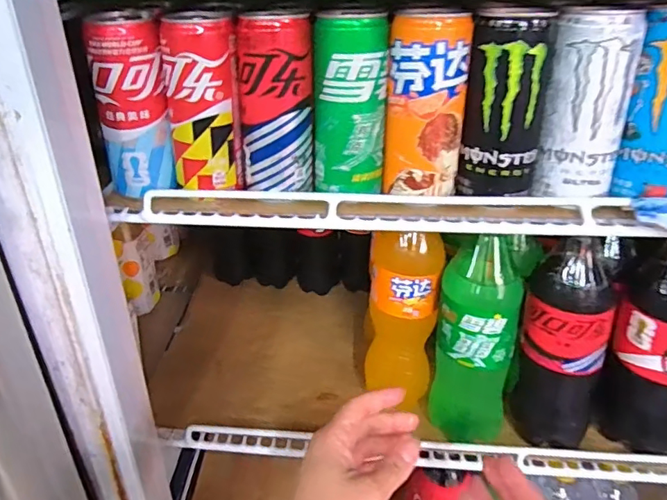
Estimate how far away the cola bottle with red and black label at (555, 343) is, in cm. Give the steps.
Edge pixels: (581, 238), (546, 448)
Real size ≈ 20.6 cm
Apparent size = √((581 - 546)² + (448 - 238)²) = 213 px
Focal length ≈ 490 px
Distance = focal length · real size / apparent size = 490 · 20.6 / 213 = 47.4 cm
